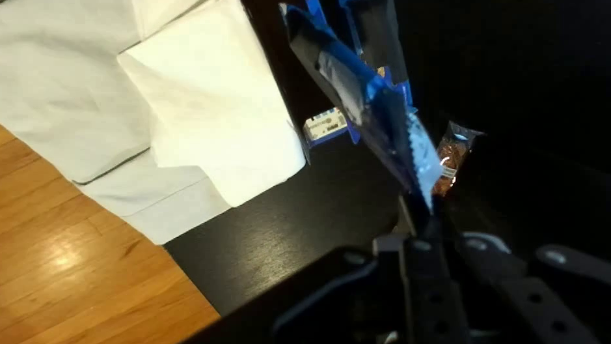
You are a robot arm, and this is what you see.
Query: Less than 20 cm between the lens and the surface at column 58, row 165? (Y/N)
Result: N
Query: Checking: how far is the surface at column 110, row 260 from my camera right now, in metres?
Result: approx. 1.40 m
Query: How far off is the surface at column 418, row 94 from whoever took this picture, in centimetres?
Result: approx. 48 cm
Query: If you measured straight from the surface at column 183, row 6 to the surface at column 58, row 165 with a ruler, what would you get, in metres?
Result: approx. 0.18 m
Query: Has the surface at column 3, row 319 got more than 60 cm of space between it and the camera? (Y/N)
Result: Y
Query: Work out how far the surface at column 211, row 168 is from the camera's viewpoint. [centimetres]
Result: approx. 44 cm
